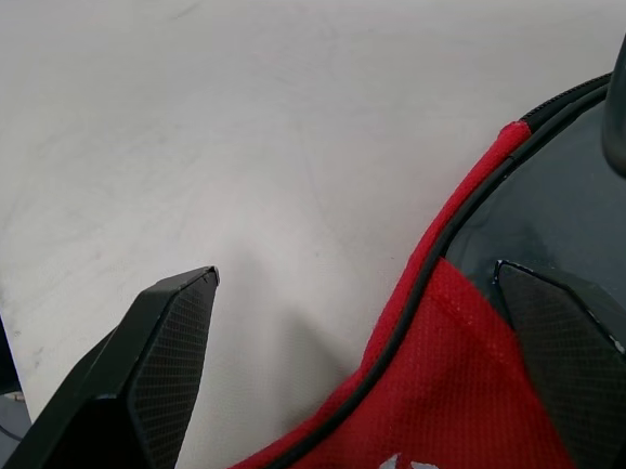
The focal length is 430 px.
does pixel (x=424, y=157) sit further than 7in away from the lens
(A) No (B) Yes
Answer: A
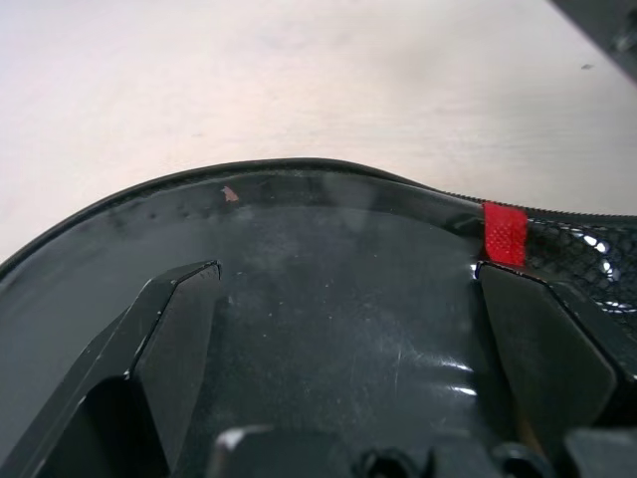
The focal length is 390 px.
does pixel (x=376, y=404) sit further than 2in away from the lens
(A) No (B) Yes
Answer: B
